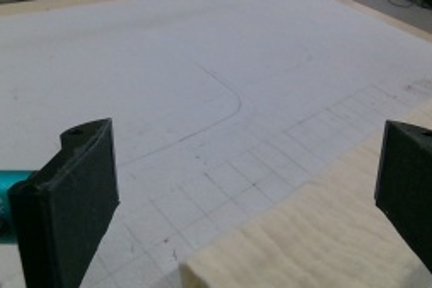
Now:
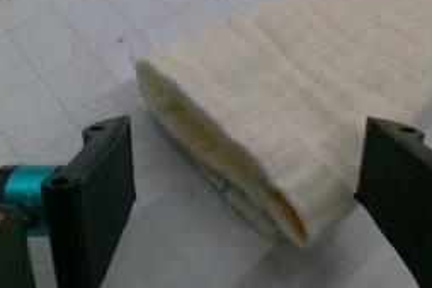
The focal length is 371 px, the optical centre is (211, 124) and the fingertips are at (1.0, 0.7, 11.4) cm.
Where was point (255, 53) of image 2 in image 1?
[262, 254]
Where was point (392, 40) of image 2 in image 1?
[364, 237]
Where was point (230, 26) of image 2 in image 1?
[243, 234]
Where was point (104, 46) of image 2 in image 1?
[154, 246]
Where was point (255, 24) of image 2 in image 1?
[262, 230]
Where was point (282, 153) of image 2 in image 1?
out of view
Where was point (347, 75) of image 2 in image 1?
[333, 267]
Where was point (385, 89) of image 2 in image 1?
[363, 276]
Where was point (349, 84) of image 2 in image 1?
[335, 273]
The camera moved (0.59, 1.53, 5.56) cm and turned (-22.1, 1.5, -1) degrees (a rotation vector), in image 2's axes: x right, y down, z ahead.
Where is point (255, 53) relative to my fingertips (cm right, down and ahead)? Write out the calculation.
In image 1: (262, 254)
Lens distortion: small
With the camera's turn undone = (262, 254) rotated by (22.1, -1.5, 1) degrees = (249, 106)
Disparity in y = 106 − 53 = 53 px
Pixels from centre = 106 − 124 = -18 px
Depth = (focal length × move down − pixels from centre × move ahead) ÷ disparity = (371 × 1.53 − (-18) × 5.56) ÷ 53 = (567.63 − (-100.08)) ÷ 53 = 667.71 ÷ 53 = 12.6 cm
Right of the camera = (x − centre x) × depth ÷ focal length = (255 − 211) × 12.6 ÷ 371 = 1.5 cm
Down from the camera = (y − centre y) × depth ÷ focal length = (53 − 124) × 12.6 ÷ 371 = -2.4 cm
From the fingertips = (right, down, depth) − fingertips = (1.5, -2.4, 12.6) − (1.0, 0.7, 11.4) = (0.5, -3.1, 1.2) cm
Is that point where the fingertips would close? no
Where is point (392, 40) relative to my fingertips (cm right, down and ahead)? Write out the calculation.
In image 1: (364, 237)
Lens distortion: small
With the camera's turn undone = (364, 237) rotated by (22.1, -1.5, 1) degrees = (346, 93)
Disparity in y = 93 − 40 = 53 px
Pixels from centre = 93 − 124 = -31 px
Depth = (focal length × move down − pixels from centre × move ahead) ÷ disparity = (371 × 1.53 − (-31) × 5.56) ÷ 53 = (567.63 − (-172.36)) ÷ 53 = 739.99 ÷ 53 = 14.0 cm
Right of the camera = (x − centre x) × depth ÷ focal length = (392 − 211) × 14.0 ÷ 371 = 6.8 cm
Down from the camera = (y − centre y) × depth ÷ focal length = (40 − 124) × 14.0 ÷ 371 = -3.2 cm
From the fingertips = (right, down, depth) − fingertips = (6.8, -3.2, 14.0) − (1.0, 0.7, 11.4) = (5.8, -3.9, 2.6) cm
Is that point where the fingertips would close? no
